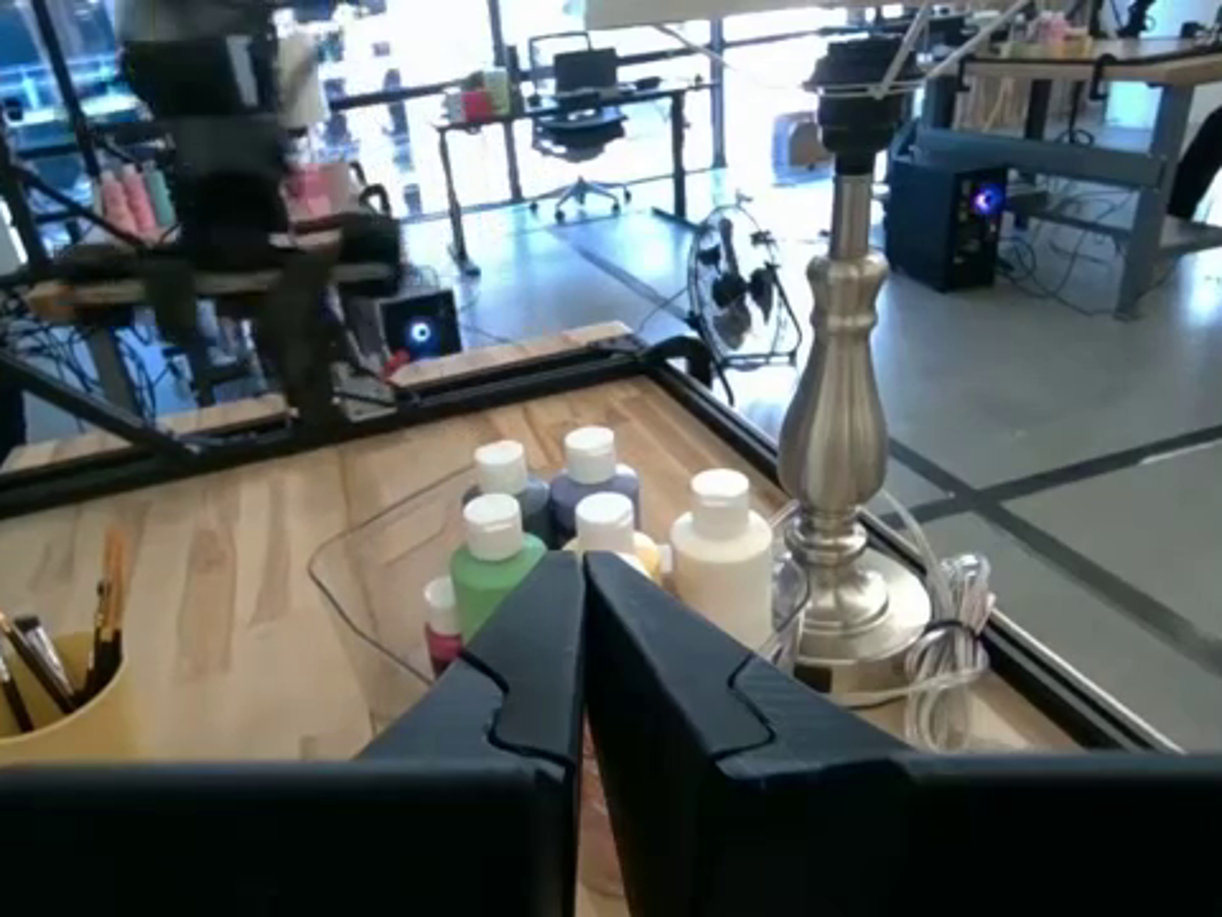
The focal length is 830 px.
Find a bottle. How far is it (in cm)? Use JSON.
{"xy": [591, 475], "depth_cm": 44.4}
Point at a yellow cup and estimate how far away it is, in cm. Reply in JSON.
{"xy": [95, 734], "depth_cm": 40.7}
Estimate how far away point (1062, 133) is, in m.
3.17
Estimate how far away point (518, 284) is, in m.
3.74
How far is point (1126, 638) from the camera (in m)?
1.60
